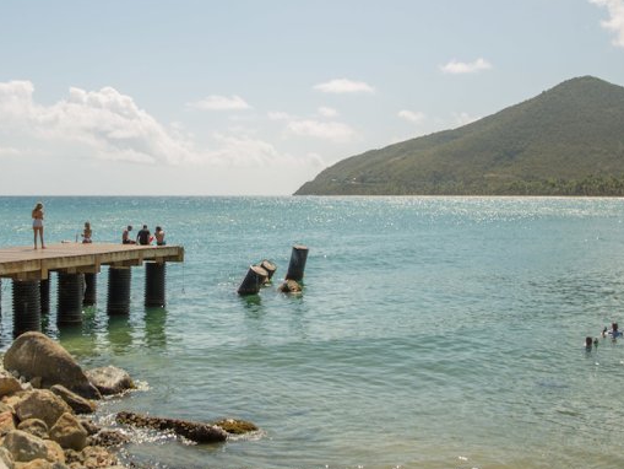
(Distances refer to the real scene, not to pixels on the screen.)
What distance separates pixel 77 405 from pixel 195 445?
287 centimetres

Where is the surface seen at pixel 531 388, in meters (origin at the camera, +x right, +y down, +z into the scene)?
(4.34, 3.07, 18.48)

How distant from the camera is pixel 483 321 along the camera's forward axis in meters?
28.5

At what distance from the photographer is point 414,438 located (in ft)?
46.1

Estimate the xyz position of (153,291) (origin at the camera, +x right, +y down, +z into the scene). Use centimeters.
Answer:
(-556, 200, 3061)

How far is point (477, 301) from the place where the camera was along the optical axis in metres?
33.7

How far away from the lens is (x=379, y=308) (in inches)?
1239

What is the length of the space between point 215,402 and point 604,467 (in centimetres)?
684

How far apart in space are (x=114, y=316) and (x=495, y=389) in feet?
46.3

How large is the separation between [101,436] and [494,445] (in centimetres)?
594

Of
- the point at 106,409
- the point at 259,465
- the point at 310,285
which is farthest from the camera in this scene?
the point at 310,285

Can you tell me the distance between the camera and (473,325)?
2734 cm

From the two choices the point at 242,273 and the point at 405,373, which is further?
the point at 242,273

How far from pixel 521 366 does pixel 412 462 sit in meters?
8.89

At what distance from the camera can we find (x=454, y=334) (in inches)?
1005

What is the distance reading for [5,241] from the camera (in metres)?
73.9

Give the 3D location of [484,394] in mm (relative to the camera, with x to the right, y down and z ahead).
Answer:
(3286, 3078, 17707)

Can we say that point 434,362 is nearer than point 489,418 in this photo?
No

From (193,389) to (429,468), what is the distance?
21.3ft

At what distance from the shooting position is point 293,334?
2534 cm

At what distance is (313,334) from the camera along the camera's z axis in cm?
2533

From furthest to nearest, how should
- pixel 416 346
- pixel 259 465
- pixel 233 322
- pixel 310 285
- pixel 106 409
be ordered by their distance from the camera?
1. pixel 310 285
2. pixel 233 322
3. pixel 416 346
4. pixel 106 409
5. pixel 259 465

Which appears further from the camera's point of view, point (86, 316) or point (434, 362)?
point (86, 316)
